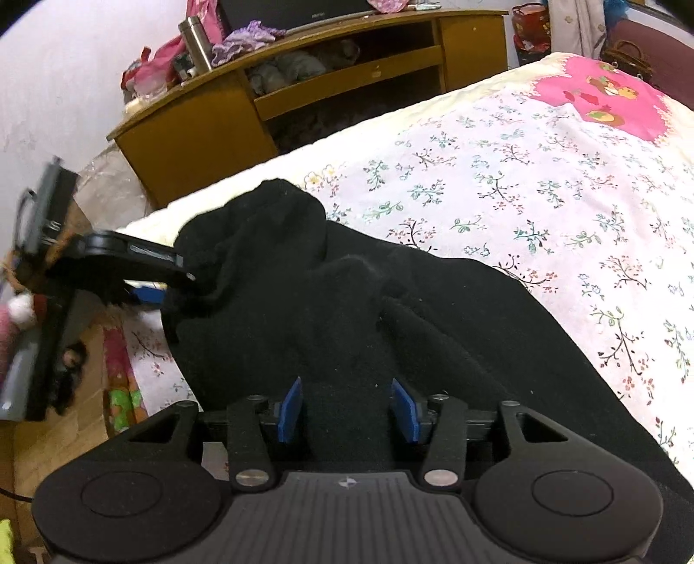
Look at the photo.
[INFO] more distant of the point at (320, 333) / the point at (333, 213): point at (333, 213)
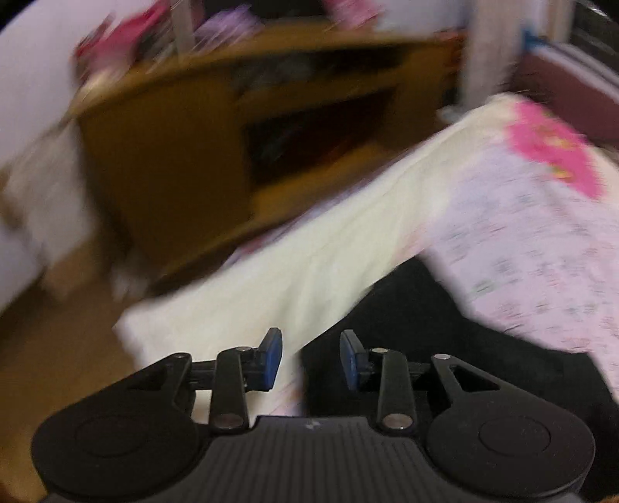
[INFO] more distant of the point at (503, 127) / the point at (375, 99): point at (375, 99)
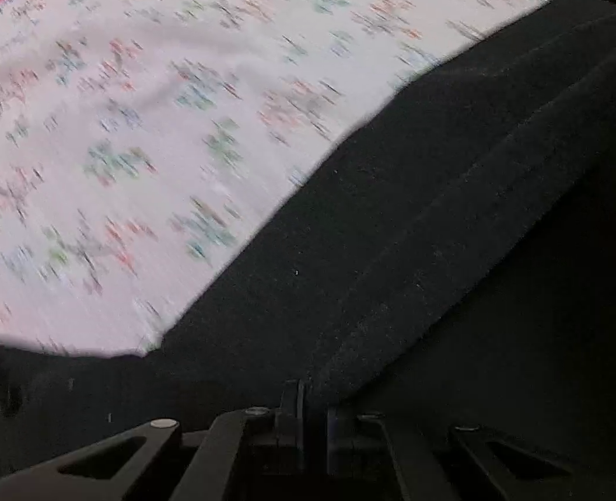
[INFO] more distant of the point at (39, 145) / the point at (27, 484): point at (39, 145)
